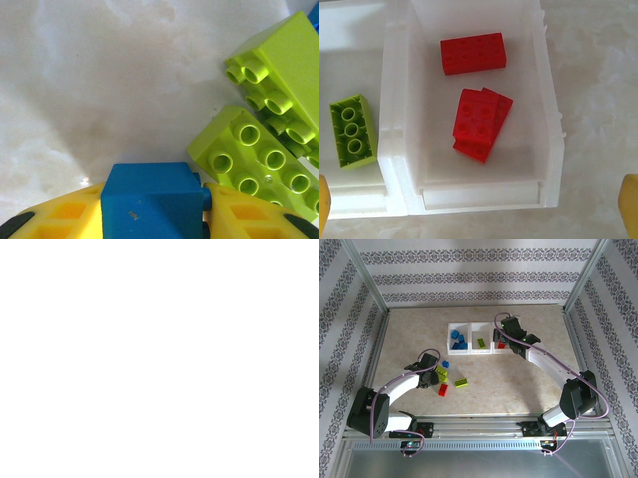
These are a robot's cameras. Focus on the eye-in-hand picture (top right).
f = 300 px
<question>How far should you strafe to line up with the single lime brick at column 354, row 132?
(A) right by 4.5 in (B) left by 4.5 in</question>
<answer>B</answer>
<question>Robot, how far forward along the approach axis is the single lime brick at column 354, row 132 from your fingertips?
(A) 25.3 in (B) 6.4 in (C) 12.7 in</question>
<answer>B</answer>
